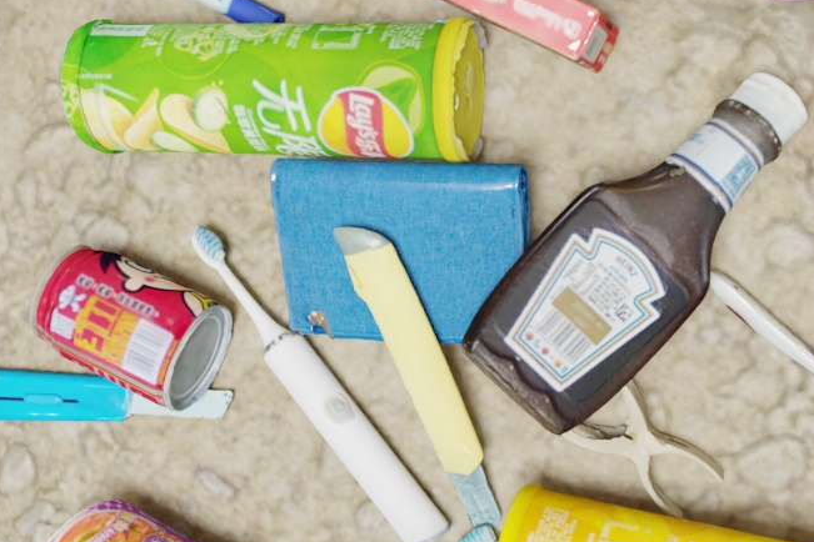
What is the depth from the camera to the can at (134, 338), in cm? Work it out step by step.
Opposite edges: (45, 280), (219, 368)
True size parallel to the image plane: about 11.0 cm
Size in pixels = sqrt((219 - 45)^2 + (368 - 280)^2) = 195 px
Focal length: about 1150 px
Depth = focal length * true size / size in pixels = 1150 * 11.0 / 195 = 64.9 cm
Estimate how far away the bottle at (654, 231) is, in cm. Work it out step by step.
Opposite edges: (787, 84), (505, 391)
True size parallel to the image plane: about 20.1 cm
Size in pixels = sqrt((787 - 505)^2 + (391 - 84)^2) = 417 px
Depth = focal length * true size / size in pixels = 1150 * 20.1 / 417 = 55.4 cm
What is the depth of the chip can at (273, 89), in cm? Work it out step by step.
Opposite edges: (60, 89), (483, 89)
True size parallel to the image plane: about 22.0 cm
Size in pixels = 483 - 60 = 423 px
Depth = focal length * true size / size in pixels = 1150 * 22.0 / 423 = 59.8 cm
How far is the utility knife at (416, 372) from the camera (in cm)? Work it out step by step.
Opposite edges: (351, 225), (498, 529)
True size parallel to the image plane: about 17.7 cm
Size in pixels = sqrt((498 - 351)^2 + (529 - 225)^2) = 338 px
Depth = focal length * true size / size in pixels = 1150 * 17.7 / 338 = 60.2 cm
